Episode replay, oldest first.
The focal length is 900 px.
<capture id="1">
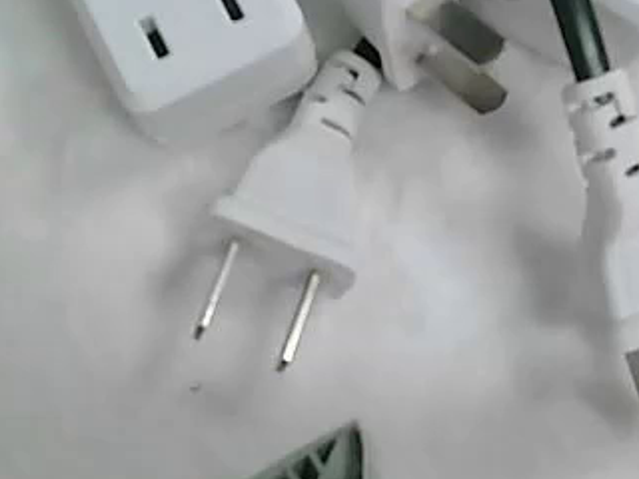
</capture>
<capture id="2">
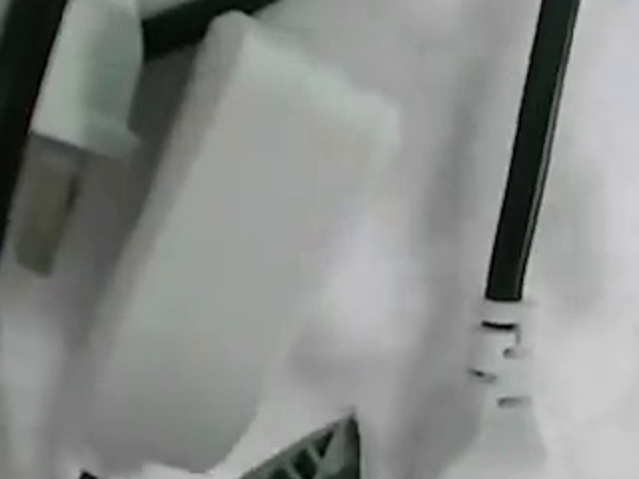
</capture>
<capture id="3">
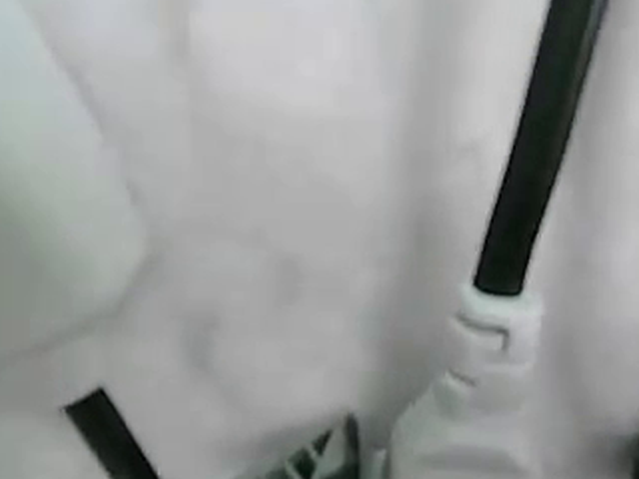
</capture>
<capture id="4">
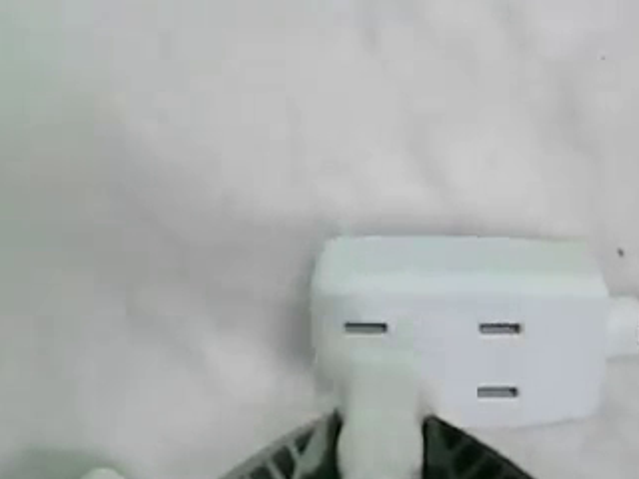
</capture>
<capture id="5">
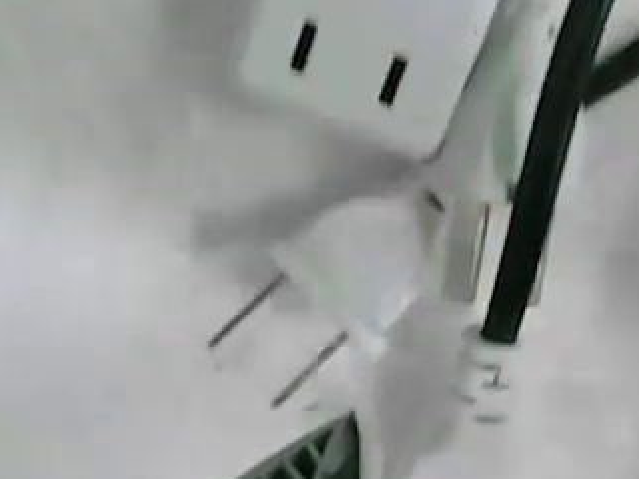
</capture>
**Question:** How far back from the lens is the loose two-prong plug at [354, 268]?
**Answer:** 136 mm.

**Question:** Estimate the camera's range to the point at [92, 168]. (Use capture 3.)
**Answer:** 114 mm.

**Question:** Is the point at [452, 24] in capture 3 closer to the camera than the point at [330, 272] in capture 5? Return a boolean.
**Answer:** True

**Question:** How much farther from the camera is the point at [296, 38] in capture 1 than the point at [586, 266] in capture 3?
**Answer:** 33 mm.

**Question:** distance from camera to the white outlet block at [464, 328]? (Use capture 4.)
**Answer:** 159 mm.

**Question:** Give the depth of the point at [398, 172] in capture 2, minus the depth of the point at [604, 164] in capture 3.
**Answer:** 28 mm.

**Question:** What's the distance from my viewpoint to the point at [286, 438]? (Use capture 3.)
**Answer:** 124 mm.

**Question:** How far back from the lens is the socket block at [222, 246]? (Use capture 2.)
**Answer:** 108 mm.

